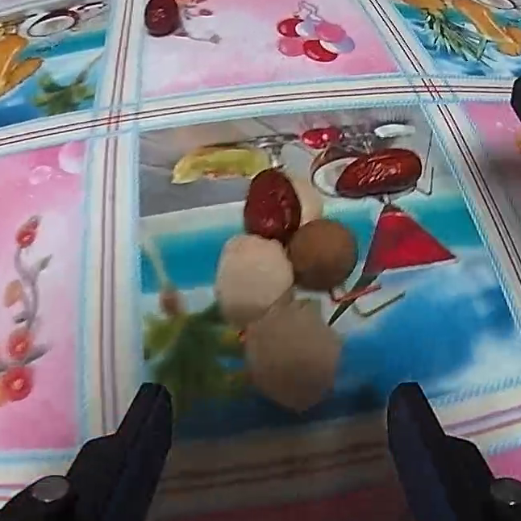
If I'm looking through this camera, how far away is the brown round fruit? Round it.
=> approx. 6 inches
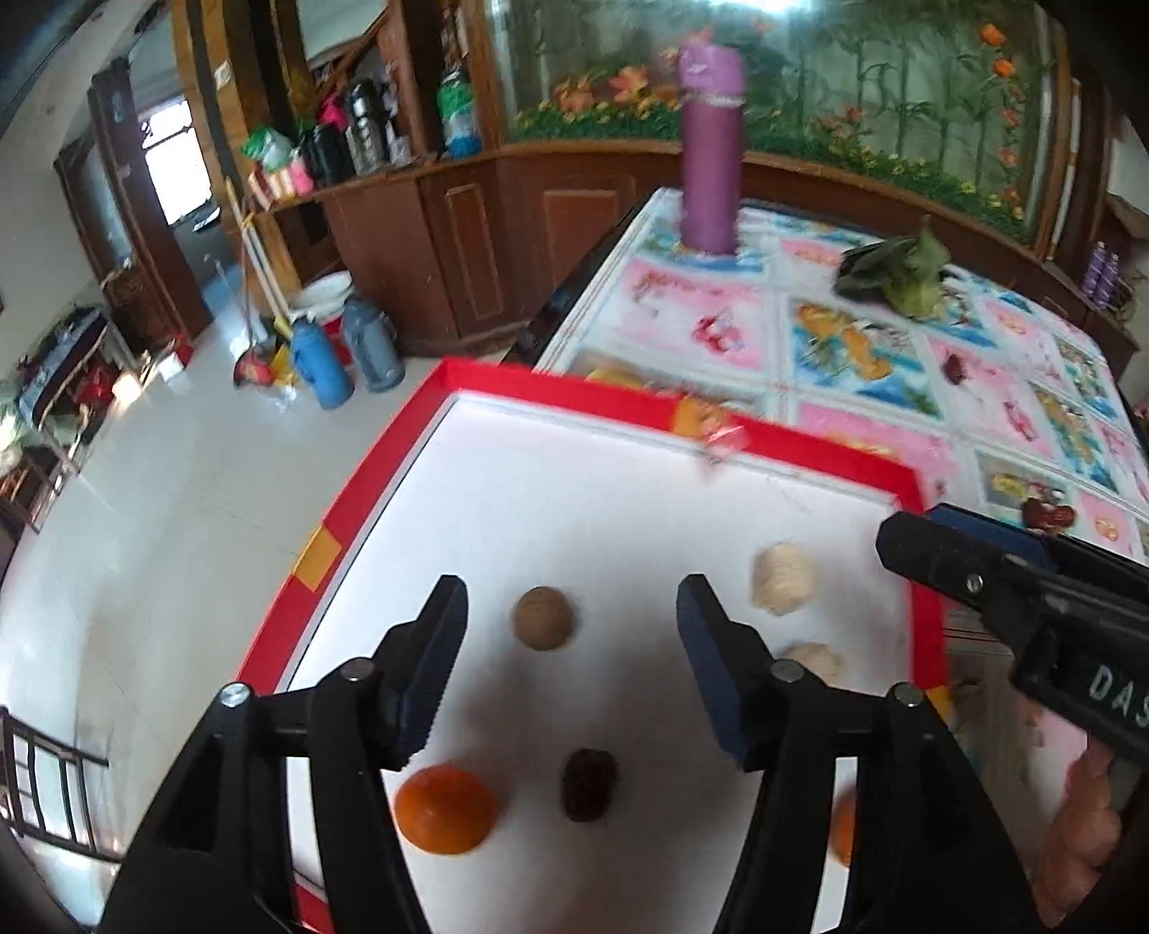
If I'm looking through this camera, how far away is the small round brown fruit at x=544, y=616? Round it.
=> approx. 6 inches
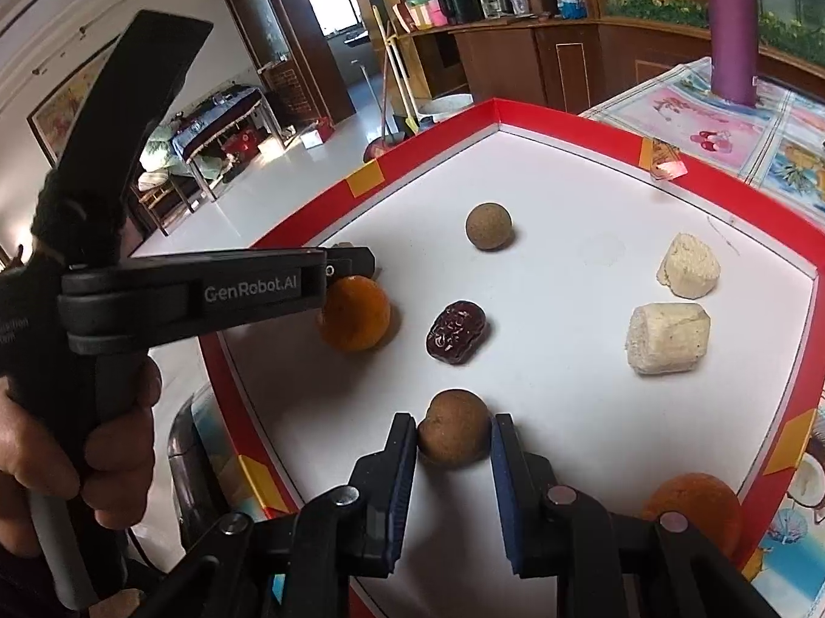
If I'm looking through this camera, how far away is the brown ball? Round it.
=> approx. 7 inches
